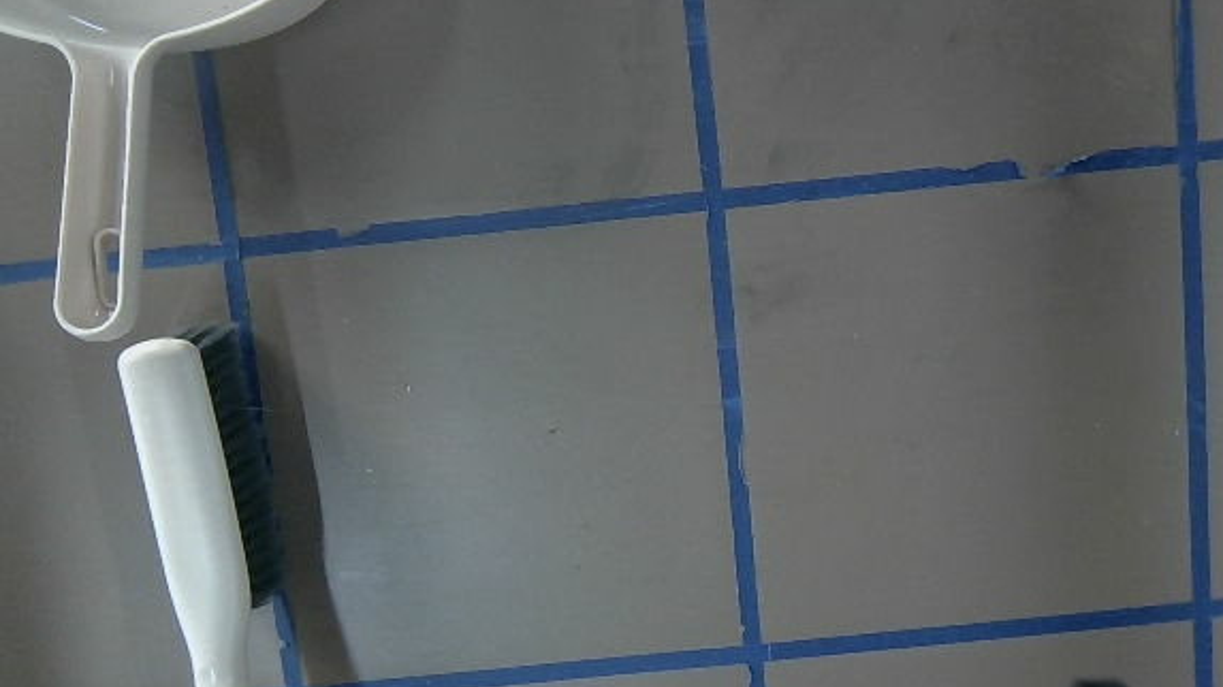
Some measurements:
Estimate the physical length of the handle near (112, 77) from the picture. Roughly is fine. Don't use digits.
thirteen centimetres

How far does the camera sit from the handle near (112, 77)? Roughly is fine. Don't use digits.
forty-four centimetres

